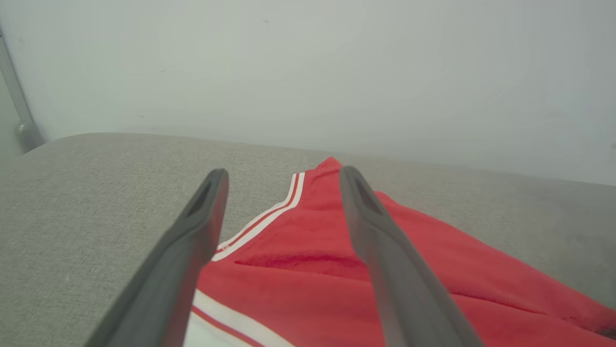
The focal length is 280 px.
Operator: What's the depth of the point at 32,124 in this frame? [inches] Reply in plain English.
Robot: From where the picture was taken, the point at 32,124 is about 24.4 in away.
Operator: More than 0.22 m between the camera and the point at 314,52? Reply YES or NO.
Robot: YES
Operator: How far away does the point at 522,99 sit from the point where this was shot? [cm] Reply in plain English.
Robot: The point at 522,99 appears at a camera distance of 59.0 cm.
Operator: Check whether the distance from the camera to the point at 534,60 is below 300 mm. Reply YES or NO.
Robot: NO
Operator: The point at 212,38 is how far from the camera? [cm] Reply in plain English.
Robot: Relative to the camera, the point at 212,38 sits at a depth of 52.3 cm.
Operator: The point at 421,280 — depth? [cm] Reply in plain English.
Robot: The z-distance from the camera to the point at 421,280 is 6.5 cm.
